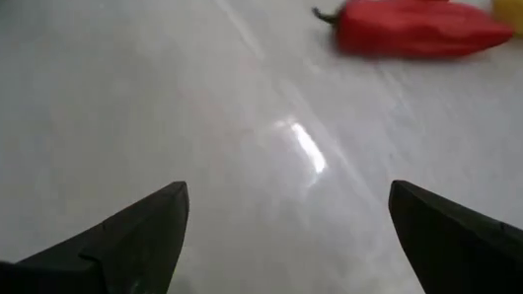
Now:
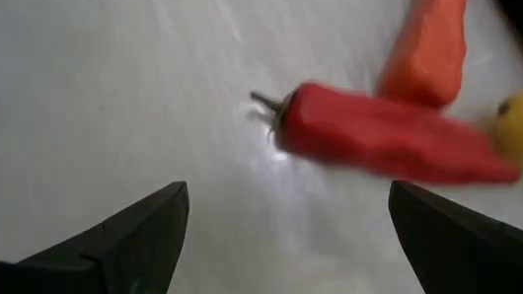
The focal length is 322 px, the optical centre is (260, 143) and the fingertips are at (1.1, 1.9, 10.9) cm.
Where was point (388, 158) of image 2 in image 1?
[415, 37]
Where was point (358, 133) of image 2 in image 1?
[392, 23]
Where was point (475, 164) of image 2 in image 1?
[477, 26]
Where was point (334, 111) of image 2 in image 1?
[372, 13]
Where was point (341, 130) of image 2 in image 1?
[380, 24]
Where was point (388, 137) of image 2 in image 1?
[412, 22]
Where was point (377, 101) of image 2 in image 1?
out of view
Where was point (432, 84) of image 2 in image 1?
out of view
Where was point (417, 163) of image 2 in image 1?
[437, 36]
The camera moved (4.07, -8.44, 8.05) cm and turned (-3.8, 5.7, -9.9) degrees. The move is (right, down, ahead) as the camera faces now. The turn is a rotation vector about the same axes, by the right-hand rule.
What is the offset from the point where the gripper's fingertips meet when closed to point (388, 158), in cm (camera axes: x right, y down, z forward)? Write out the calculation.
In image 1: (415, 37)
Lens distortion: small
Corrected for the turn = (415, 37) rotated by (3.8, -5.7, 9.9) degrees = (397, 43)
Disparity in y = 43 − 158 = -115 px
Pixels from centre = 43 − 143 = -100 px
Depth = (focal length × move down − pixels from centre × move ahead) ÷ disparity = (322 × (-8.44) − (-100) × 8.05) ÷ (-115) = (-2717.68 − (-805)) ÷ (-115) = -1912.68 ÷ (-115) = 16.6 cm
Right of the camera = (x − centre x) × depth ÷ focal length = (388 − 260) × 16.6 ÷ 322 = 6.6 cm
Down from the camera = (y − centre y) × depth ÷ focal length = (158 − 143) × 16.6 ÷ 322 = 0.8 cm
From the fingertips = (right, down, depth) − fingertips = (6.6, 0.8, 16.6) − (1.1, 1.9, 10.9) = (5.5, -1.1, 5.7) cm
Between the fingers? no
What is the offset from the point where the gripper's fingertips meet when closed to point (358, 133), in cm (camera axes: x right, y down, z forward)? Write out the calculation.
In image 1: (392, 23)
Lens distortion: small
Corrected for the turn = (392, 23) rotated by (3.8, -5.7, 9.9) degrees = (379, 25)
Disparity in y = 25 − 133 = -108 px
Pixels from centre = 25 − 143 = -118 px
Depth = (focal length × move down − pixels from centre × move ahead) ÷ disparity = (322 × (-8.44) − (-118) × 8.05) ÷ (-108) = (-2717.68 − (-949.9)) ÷ (-108) = -1767.78 ÷ (-108) = 16.4 cm
Right of the camera = (x − centre x) × depth ÷ focal length = (358 − 260) × 16.4 ÷ 322 = 5.0 cm
Down from the camera = (y − centre y) × depth ÷ focal length = (133 − 143) × 16.4 ÷ 322 = -0.5 cm
From the fingertips = (right, down, depth) − fingertips = (5.0, -0.5, 16.4) − (1.1, 1.9, 10.9) = (3.9, -2.4, 5.5) cm
Between the fingers? no
